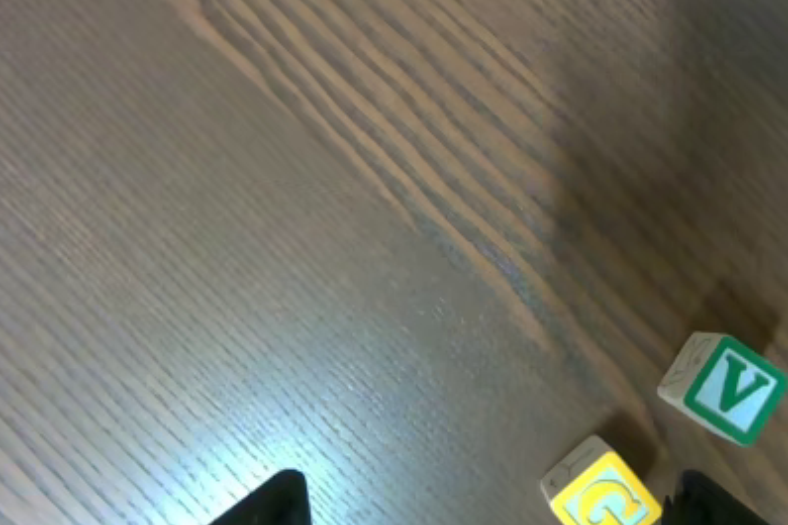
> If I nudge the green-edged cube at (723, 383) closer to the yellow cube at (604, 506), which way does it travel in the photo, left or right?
Left.
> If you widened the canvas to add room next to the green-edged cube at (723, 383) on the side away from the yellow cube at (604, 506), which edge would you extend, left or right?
Right.
